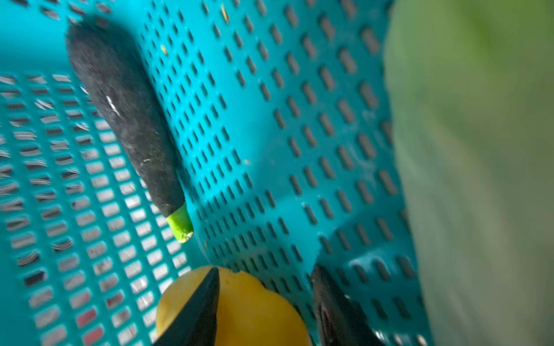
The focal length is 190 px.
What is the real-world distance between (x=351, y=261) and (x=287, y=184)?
0.139 ft

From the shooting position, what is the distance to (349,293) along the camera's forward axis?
0.088 m

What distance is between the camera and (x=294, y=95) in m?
0.083

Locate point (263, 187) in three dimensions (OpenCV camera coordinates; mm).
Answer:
(-2, 10, 106)

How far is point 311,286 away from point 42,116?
8.65 inches

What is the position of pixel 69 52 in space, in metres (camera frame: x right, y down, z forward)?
(-0.128, -0.070, 0.125)

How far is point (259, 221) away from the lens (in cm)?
11.4

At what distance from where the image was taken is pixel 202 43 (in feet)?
0.351

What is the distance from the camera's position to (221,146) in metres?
0.120

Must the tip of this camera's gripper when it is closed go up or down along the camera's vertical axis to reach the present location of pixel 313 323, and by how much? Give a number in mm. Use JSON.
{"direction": "down", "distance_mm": 29}

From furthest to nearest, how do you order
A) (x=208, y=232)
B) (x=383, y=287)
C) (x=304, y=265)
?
(x=208, y=232) > (x=304, y=265) > (x=383, y=287)

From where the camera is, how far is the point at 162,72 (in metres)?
0.134

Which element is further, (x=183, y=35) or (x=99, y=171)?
(x=99, y=171)

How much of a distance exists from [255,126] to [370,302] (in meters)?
0.091

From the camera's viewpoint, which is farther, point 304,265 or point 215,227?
point 215,227

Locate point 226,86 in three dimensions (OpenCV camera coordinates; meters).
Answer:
(-0.022, -0.041, 0.104)

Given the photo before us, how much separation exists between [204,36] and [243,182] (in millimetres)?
78

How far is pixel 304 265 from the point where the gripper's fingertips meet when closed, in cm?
2.2

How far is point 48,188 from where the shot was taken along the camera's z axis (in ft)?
0.454

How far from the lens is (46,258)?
131mm

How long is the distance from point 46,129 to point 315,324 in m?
0.224

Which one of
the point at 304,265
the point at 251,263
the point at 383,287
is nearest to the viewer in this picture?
the point at 383,287

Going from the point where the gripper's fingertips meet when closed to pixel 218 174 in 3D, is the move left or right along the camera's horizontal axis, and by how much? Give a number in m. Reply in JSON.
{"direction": "left", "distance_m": 0.031}

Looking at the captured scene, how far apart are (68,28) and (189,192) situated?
133 millimetres

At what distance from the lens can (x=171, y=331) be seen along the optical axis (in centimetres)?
6.0

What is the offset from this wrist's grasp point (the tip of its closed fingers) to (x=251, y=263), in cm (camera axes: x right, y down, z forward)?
(-0.9, 0.8, 3.2)

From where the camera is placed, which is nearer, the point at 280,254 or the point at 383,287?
the point at 383,287
